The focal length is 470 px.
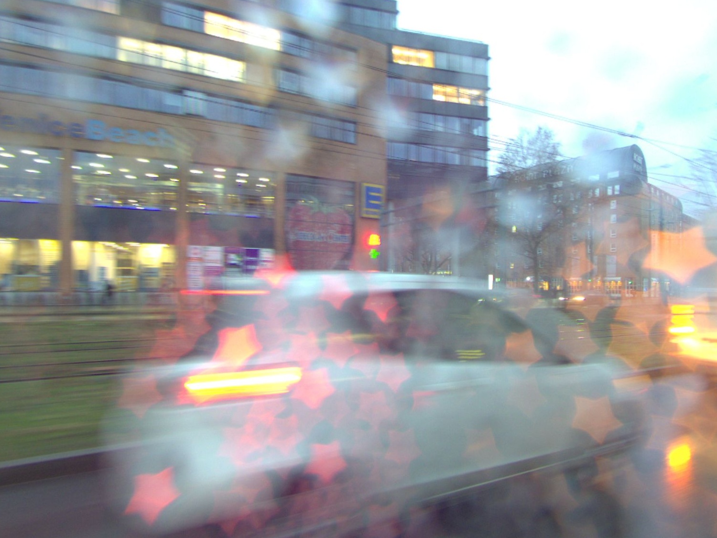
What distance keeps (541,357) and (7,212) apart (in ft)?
124

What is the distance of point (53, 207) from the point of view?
32163 mm

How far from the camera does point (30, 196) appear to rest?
31.7 m

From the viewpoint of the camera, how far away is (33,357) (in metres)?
9.14

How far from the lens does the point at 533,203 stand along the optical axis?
54.6m

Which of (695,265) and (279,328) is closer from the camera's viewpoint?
(279,328)

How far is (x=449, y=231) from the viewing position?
50.5m

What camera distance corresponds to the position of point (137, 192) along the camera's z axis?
34.2 metres

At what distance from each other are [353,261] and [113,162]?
20.5 m

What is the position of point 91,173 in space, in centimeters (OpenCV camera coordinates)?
(-2086, -717, 3634)

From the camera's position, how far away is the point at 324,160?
6.20 meters

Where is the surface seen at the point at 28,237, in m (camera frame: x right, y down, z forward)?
(-22.52, -2.04, 31.62)

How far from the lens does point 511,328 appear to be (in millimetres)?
2421

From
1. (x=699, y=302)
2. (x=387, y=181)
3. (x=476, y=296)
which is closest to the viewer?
(x=476, y=296)

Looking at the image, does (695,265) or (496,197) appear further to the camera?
(496,197)

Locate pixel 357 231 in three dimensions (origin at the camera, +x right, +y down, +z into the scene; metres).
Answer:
(-0.12, -3.23, 42.66)

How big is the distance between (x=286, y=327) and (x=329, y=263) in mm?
39139

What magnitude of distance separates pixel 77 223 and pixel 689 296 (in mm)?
35833

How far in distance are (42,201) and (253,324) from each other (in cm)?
3678

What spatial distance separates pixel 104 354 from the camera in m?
9.64

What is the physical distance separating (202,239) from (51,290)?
1055 centimetres

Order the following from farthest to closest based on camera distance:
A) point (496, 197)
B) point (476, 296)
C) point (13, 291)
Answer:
point (13, 291) → point (496, 197) → point (476, 296)

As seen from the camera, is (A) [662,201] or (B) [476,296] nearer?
(B) [476,296]
